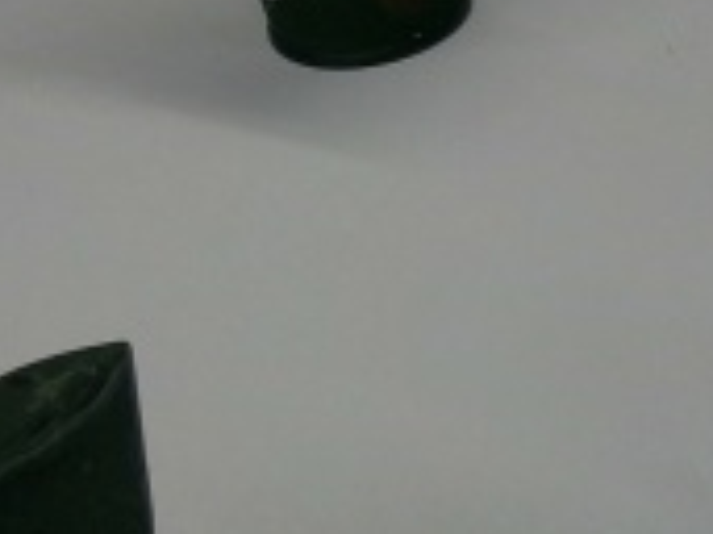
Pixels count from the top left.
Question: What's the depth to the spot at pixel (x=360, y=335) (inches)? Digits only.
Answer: 9.6

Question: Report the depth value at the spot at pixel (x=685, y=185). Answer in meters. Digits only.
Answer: 0.258

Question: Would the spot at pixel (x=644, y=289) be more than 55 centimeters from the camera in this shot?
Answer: No

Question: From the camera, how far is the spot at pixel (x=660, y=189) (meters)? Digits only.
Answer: 0.260

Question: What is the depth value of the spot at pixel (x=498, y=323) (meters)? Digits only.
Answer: 0.235

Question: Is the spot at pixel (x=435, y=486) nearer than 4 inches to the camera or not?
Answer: No

